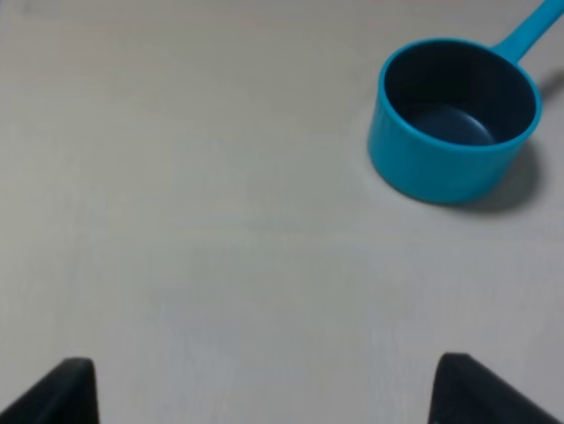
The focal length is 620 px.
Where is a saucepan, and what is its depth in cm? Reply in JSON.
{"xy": [452, 116], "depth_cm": 49.6}
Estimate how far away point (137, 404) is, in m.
0.363
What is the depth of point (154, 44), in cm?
53.7
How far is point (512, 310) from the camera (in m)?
0.406
